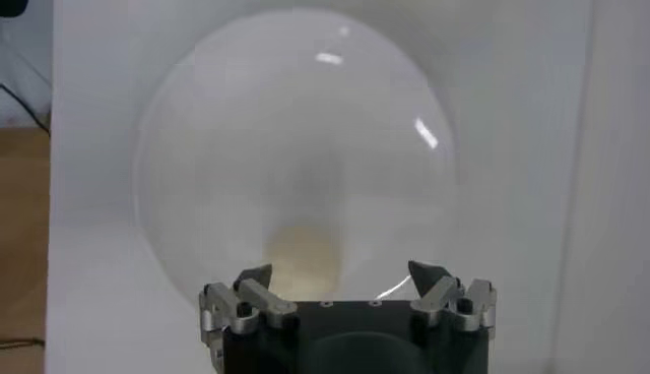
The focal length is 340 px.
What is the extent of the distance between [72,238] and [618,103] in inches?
24.34

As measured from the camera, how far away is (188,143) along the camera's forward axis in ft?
0.99

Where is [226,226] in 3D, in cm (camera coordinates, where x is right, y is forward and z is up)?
(-9.6, 32.1, -3.1)

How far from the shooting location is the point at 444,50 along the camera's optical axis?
0.38 metres

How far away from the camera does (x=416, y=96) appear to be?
35.0 centimetres

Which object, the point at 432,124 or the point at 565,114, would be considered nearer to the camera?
the point at 432,124

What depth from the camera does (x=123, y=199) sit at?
0.30 meters

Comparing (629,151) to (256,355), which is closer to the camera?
(256,355)

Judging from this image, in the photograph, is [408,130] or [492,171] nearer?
[408,130]

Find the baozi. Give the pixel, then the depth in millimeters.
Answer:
(302,256), 344 millimeters

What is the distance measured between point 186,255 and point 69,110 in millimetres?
158

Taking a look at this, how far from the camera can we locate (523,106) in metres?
0.41

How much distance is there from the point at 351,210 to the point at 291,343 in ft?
0.74

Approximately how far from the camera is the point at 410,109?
35.4 cm

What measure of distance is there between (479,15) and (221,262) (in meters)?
0.40

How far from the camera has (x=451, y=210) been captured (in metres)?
0.38

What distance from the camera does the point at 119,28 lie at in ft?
0.94

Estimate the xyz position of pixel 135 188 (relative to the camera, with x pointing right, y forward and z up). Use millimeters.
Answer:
(-164, 284, 4)
